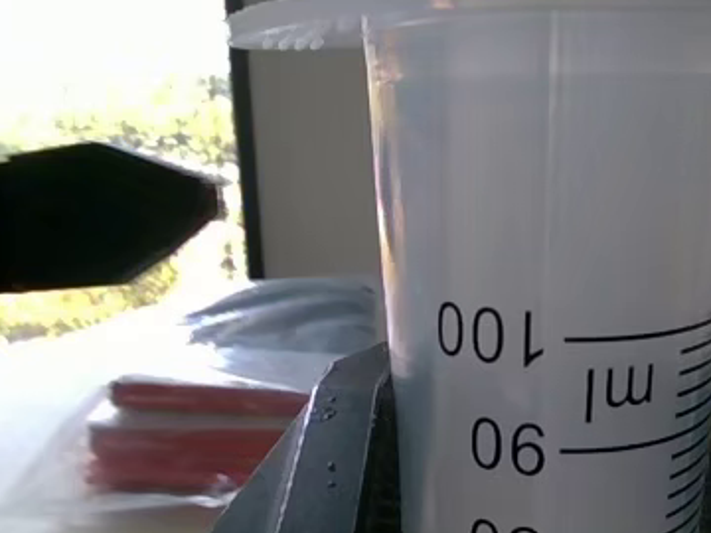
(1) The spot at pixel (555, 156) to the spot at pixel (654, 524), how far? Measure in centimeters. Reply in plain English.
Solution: The direct distance between the spot at pixel (555, 156) and the spot at pixel (654, 524) works out to 3.6 centimeters.
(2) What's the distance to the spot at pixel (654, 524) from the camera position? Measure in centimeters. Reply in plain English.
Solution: From where the picture was taken, the spot at pixel (654, 524) is about 7.0 centimeters away.
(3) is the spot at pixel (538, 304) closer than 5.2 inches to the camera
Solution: Yep
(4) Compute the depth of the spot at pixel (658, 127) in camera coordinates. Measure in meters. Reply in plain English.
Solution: The spot at pixel (658, 127) appears at a camera distance of 0.064 meters.
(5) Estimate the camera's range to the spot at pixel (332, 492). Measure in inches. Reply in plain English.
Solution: The spot at pixel (332, 492) sits 2.5 inches from the camera.
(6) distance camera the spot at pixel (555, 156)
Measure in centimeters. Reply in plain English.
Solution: The distance between the lens and the spot at pixel (555, 156) is 6.4 centimeters.
